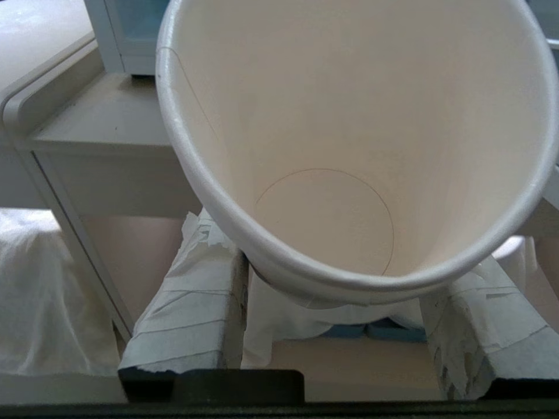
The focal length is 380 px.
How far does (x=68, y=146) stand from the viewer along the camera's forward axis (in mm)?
365

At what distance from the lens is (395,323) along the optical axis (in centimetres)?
71.4

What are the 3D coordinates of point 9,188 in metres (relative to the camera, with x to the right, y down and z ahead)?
(-0.294, -0.023, 0.423)

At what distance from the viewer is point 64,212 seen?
448mm

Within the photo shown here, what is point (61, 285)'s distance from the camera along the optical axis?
2.219ft

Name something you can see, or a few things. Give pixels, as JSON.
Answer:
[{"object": "cup", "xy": [353, 145]}]

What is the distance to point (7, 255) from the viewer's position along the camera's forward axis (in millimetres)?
684

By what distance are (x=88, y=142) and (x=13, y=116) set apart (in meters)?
0.069

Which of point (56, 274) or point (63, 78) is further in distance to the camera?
point (56, 274)

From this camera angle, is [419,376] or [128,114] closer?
[128,114]

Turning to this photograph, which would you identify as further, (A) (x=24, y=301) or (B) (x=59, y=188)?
(A) (x=24, y=301)

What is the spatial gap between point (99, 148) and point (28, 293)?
489 millimetres

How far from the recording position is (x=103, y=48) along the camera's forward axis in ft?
1.374

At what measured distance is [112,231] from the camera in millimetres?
527

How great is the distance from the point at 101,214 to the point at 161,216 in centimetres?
7.3

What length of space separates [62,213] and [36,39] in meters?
0.307

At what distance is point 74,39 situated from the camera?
573 millimetres

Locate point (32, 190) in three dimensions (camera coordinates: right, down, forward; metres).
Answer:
(-0.269, -0.021, 0.423)
